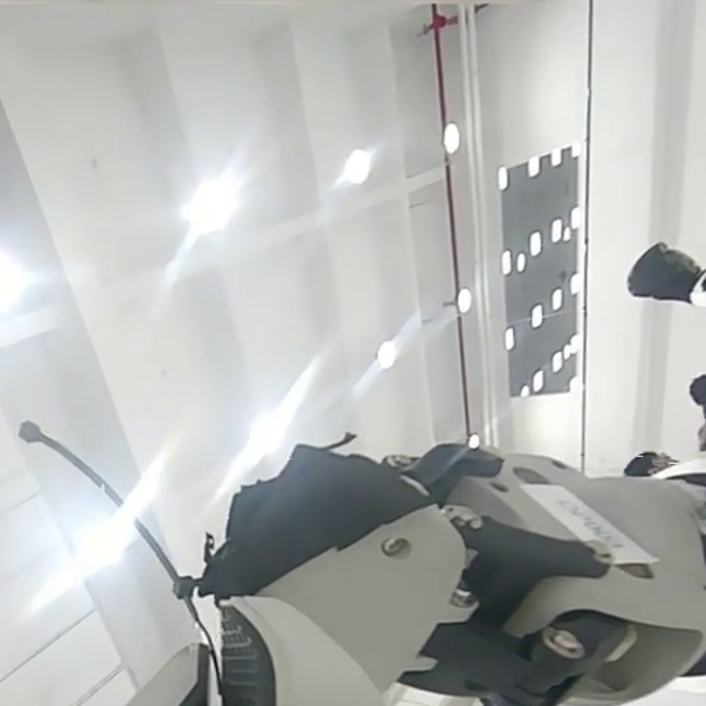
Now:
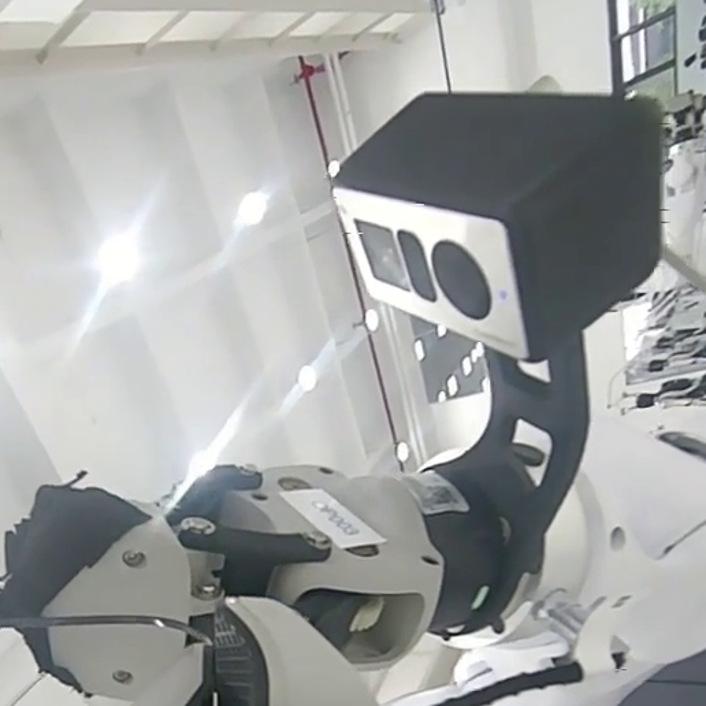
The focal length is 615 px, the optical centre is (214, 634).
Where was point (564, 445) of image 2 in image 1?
out of view
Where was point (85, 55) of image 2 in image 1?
out of view
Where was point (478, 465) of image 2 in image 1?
out of view
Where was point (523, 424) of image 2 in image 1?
out of view
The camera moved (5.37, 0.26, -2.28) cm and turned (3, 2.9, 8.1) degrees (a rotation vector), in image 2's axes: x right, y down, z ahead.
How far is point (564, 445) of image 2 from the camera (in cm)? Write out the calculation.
Match in image 1: out of view, so can't triangulate
Depth by eye ≈ 18.4 cm
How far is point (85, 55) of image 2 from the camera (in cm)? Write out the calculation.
Match in image 1: out of view, so can't triangulate
Depth by eye ≈ 348.1 cm
